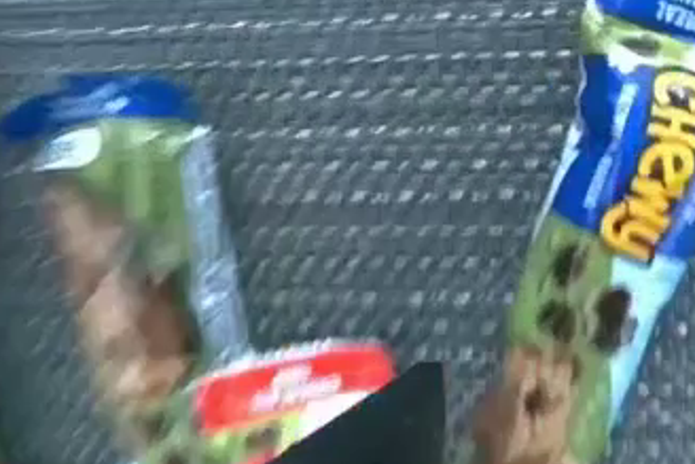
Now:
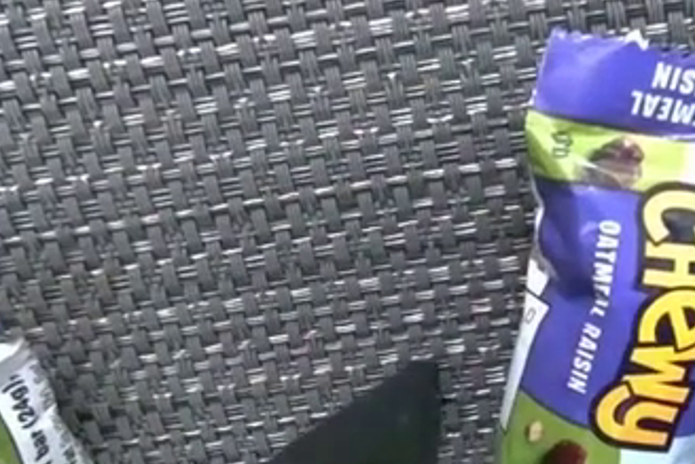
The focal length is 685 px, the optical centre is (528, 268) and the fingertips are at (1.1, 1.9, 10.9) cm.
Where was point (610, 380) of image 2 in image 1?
[614, 199]
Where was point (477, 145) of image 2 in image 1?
[546, 37]
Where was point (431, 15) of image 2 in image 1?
out of view
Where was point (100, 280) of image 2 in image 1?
[263, 101]
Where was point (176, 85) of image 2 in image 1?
out of view
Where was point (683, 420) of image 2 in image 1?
[664, 243]
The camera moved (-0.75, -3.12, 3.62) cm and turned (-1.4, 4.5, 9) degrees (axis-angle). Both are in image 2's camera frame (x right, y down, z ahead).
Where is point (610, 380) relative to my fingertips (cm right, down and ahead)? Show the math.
Same point in image 1: (614, 199)
Lens distortion: small
With the camera's turn undone = (614, 199) rotated by (1.4, -4.5, -9) degrees = (547, 174)
Parallax in y = 174 - 380 = -206 px
Pixels from centre = 174 - 268 = -94 px
Depth = (focal length * move down - pixels from centre * move ahead) / parallax = (685 * (-3.12) - (-94) * 3.62) / (-206) = (-2137.2 - (-340.28)) / (-206) = -1796.92 / (-206) = 8.7 cm
Right of the camera = (x - centre x) * depth / focal length = (610 - 528) * 8.7 / 685 = 1.0 cm
Down from the camera = (y - centre y) * depth / focal length = (380 - 268) * 8.7 / 685 = 1.4 cm
Offset = (right, down, depth) - fingertips = (1.0, 1.4, 8.7) - (1.1, 1.9, 10.9) = (-0.1, -0.5, -2.2) cm
Between the fingers? maybe
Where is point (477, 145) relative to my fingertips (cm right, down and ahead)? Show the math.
Same point in image 1: (546, 37)
Lens distortion: small
With the camera's turn undone = (546, 37) rotated by (1.4, -4.5, -9) degrees = (454, 22)
Parallax in y = 22 - 145 = -123 px
Pixels from centre = 22 - 268 = -246 px
Depth = (focal length * move down - pixels from centre * move ahead) / parallax = (685 * (-3.12) - (-246) * 3.62) / (-123) = (-2137.2 - (-890.52)) / (-123) = -1246.68 / (-123) = 10.1 cm
Right of the camera = (x - centre x) * depth / focal length = (477 - 528) * 10.1 / 685 = -0.8 cm
Down from the camera = (y - centre y) * depth / focal length = (145 - 268) * 10.1 / 685 = -1.8 cm
Offset = (right, down, depth) - fingertips = (-0.8, -1.8, 10.1) - (1.1, 1.9, 10.9) = (-1.9, -3.7, -0.8) cm
Between the fingers? no
